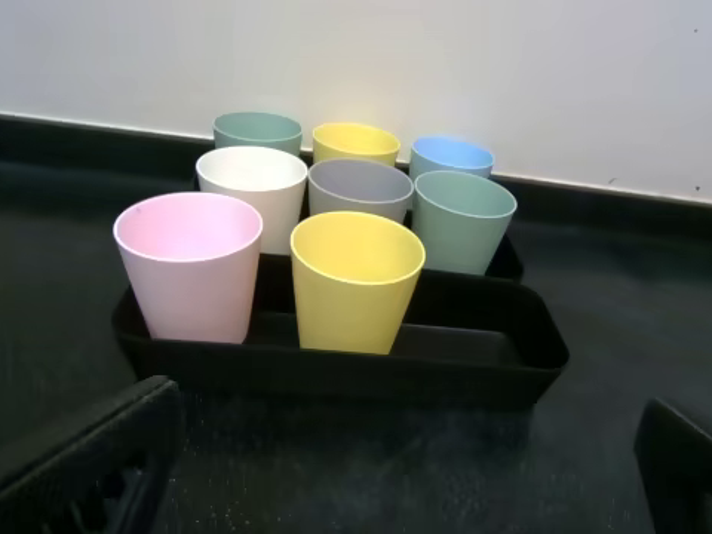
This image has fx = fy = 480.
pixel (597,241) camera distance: 52.5 cm
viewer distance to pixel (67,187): 47.4 cm
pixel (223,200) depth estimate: 28.8 cm
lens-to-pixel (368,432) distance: 27.1 cm
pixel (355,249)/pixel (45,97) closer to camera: Pixel (355,249)
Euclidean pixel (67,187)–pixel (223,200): 27.4 cm
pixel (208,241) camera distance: 29.7 cm
